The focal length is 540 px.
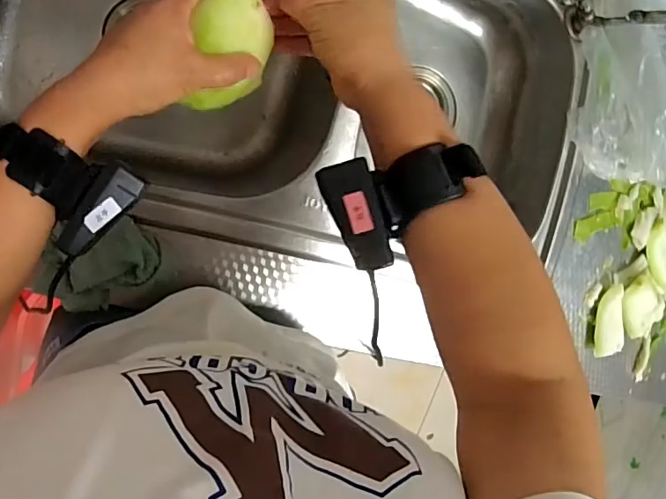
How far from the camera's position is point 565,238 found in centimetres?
62.8

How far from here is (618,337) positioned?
0.654m

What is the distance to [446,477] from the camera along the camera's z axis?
267 mm

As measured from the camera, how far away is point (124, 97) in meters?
0.308

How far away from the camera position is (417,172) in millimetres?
324

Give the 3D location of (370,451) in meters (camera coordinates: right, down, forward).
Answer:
(0.022, 0.102, 0.264)

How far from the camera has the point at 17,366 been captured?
23.20 inches

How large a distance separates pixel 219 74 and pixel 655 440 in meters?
1.472

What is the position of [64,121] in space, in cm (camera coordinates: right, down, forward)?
(-15.7, -8.2, 29.1)

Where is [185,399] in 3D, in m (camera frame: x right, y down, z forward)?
(-0.075, 0.077, 0.263)

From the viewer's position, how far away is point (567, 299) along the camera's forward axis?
65.1cm

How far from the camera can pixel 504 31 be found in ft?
2.188

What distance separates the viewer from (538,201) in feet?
2.241
